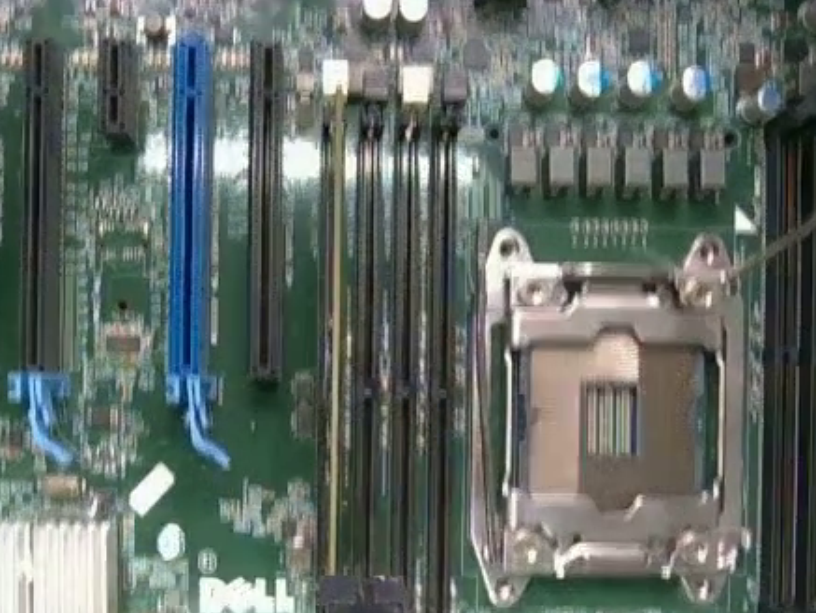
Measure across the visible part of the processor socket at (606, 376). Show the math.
Actual size: about 8.5 cm
Edges: (604, 264), (610, 576)
Size in the image = sqrt((610 - 604)^2 + (576 - 264)^2) = 312 px
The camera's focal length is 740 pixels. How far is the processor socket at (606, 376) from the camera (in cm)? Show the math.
Distance = focal length * actual size / size in the image = 740 * 8.5 / 312 = 20.2 cm
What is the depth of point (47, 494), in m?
0.20
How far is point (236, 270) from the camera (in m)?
0.20
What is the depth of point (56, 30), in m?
0.20
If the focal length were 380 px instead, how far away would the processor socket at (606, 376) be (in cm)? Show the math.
Distance = focal length * actual size / size in the image = 380 * 8.5 / 312 = 10.4 cm
